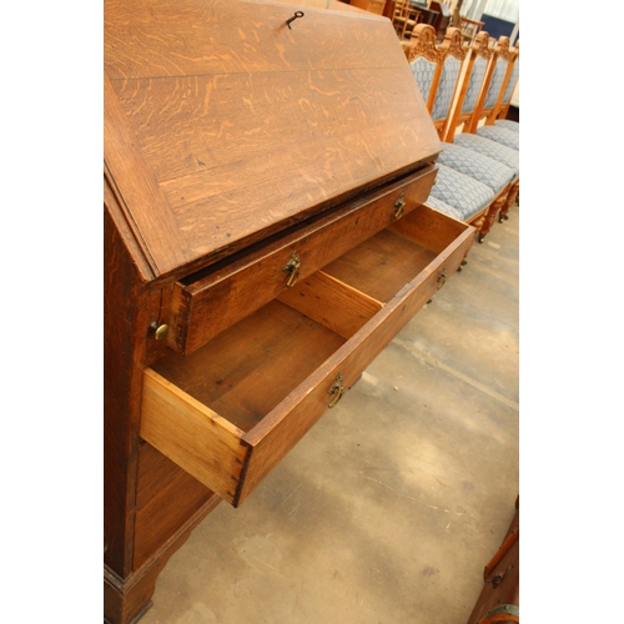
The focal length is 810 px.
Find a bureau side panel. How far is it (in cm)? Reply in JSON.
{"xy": [119, 398], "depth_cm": 130.2}
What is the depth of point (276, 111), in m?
1.429
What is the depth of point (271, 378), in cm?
153.4
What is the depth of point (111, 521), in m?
1.482
